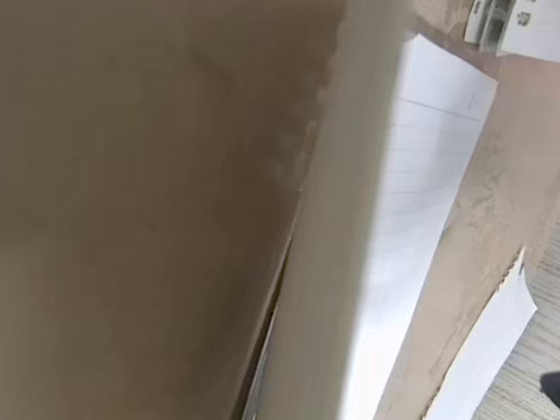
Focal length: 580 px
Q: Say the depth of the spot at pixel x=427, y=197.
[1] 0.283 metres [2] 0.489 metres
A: [1]
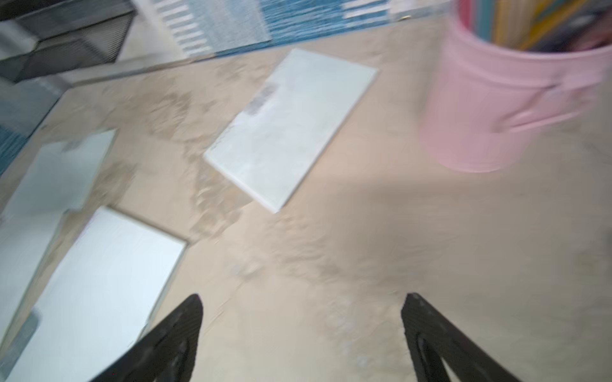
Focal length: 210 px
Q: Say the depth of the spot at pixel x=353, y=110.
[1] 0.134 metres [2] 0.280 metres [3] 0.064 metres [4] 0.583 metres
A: [2]
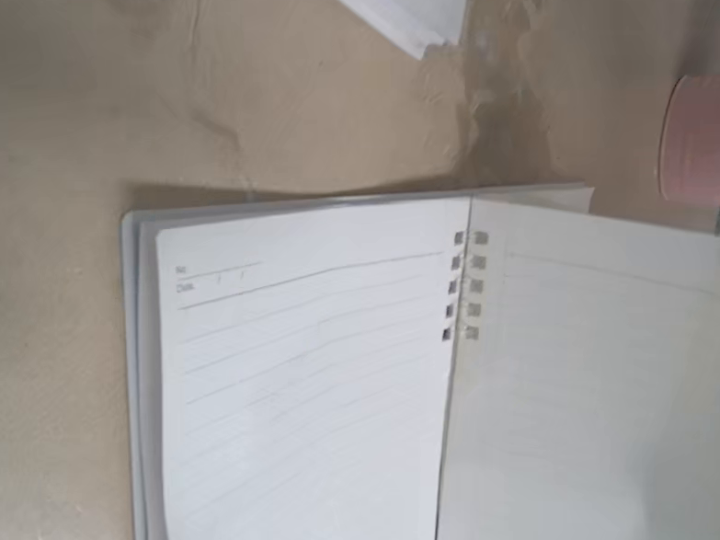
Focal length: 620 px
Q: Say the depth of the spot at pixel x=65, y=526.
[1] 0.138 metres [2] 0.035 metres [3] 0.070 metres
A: [1]
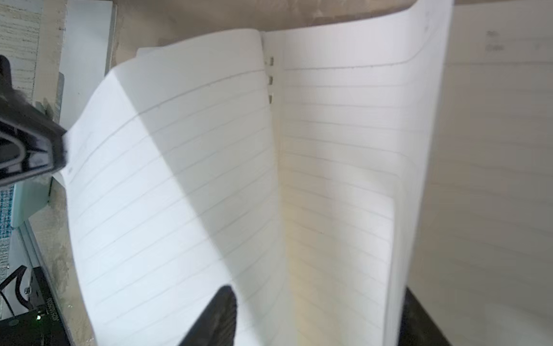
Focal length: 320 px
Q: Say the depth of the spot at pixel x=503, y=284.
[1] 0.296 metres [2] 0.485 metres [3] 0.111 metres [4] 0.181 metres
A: [3]
